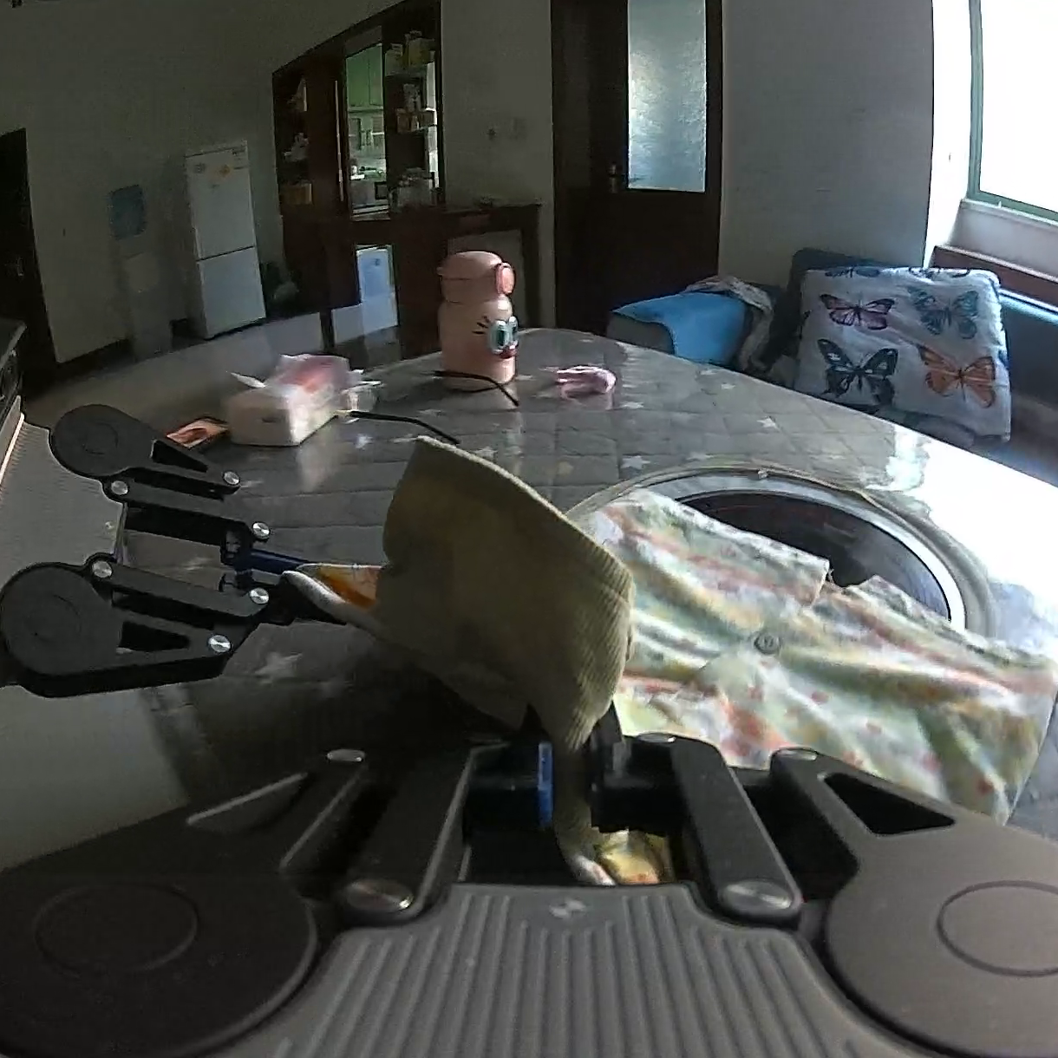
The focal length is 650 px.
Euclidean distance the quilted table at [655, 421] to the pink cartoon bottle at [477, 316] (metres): 0.223
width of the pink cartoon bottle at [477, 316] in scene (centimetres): 8.9
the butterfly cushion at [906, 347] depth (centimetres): 146.0
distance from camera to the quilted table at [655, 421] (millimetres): 620
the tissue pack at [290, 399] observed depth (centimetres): 56.8
